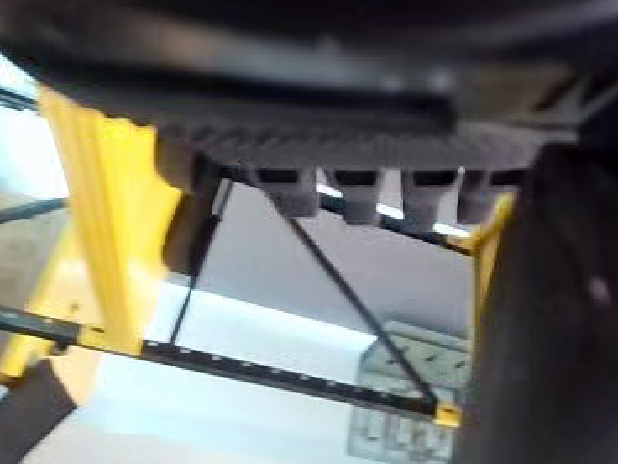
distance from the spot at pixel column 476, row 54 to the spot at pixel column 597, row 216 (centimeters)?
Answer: I'd say 1.9 cm.
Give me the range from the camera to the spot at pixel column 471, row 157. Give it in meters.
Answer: It's about 0.066 m away.
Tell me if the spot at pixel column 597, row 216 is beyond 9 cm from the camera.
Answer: no
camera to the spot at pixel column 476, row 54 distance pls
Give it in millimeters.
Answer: Roughly 46 mm from the viewpoint.
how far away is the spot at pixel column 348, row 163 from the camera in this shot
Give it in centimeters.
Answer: Estimated at 7.6 cm.
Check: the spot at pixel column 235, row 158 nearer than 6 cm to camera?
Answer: no
